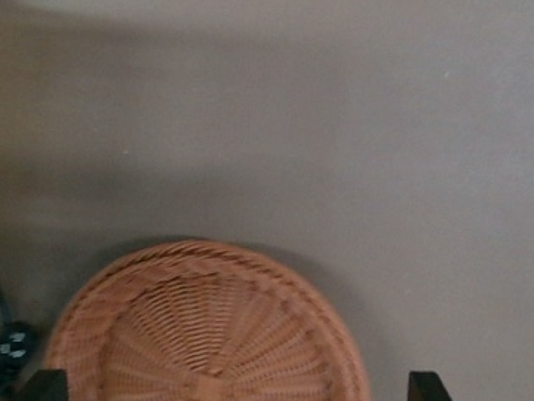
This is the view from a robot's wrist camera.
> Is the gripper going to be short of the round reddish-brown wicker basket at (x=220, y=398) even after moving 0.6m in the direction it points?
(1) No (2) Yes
(1) No
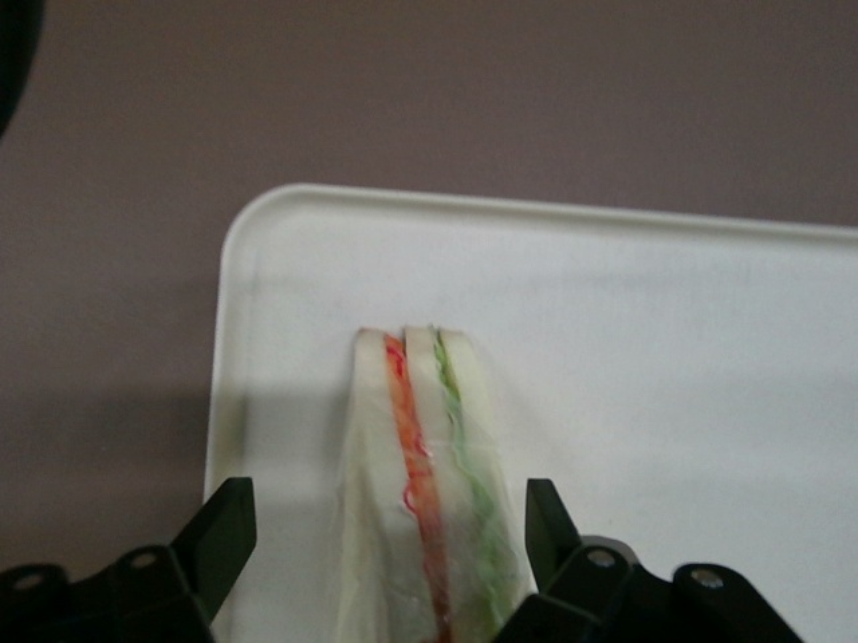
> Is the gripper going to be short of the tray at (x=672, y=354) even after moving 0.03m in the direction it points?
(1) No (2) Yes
(2) Yes
